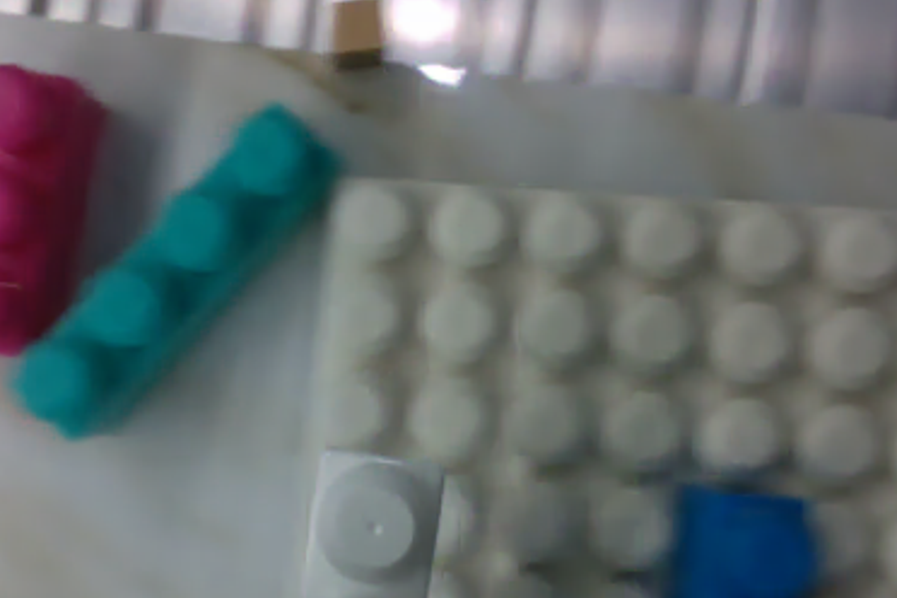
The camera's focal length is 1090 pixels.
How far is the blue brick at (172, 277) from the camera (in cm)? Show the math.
Physical span ~ 12.2 cm
Endpoints: (45, 418), (306, 131)
Apparent span = sqrt((306 - 45)**2 + (418 - 131)**2) = 388 px
Distance from the camera = focal length * physical span / apparent span = 1090 * 12.2 / 388 = 34.3 cm
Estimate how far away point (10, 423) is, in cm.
39.9
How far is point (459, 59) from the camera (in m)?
0.401
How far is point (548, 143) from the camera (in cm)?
39.8
